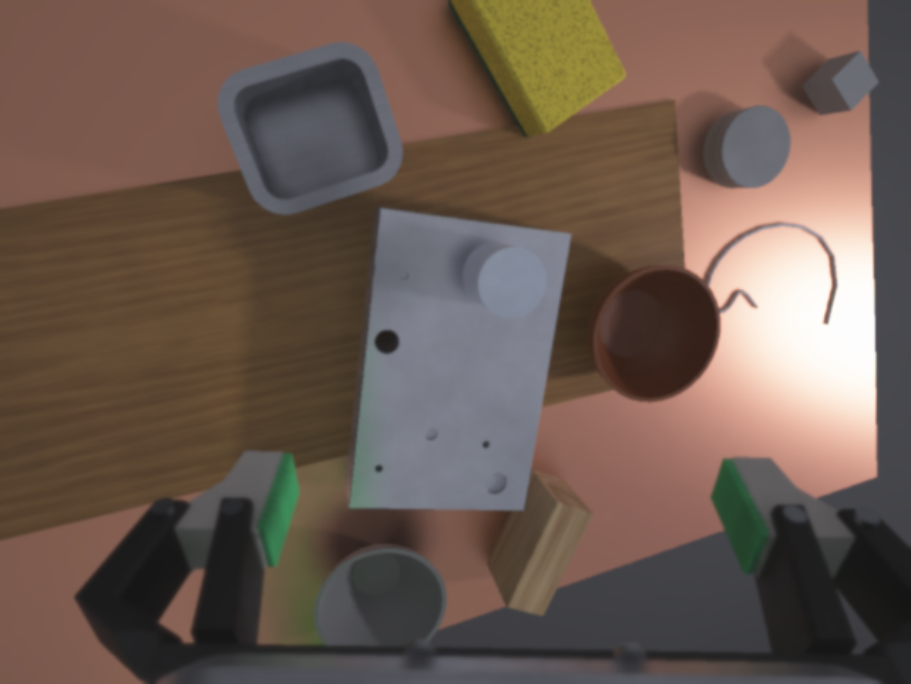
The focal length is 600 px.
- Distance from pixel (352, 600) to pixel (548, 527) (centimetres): 16.0
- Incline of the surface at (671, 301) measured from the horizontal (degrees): 48
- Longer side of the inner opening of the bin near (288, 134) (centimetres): 6.9
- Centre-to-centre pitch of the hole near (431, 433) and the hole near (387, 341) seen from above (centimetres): 7.0
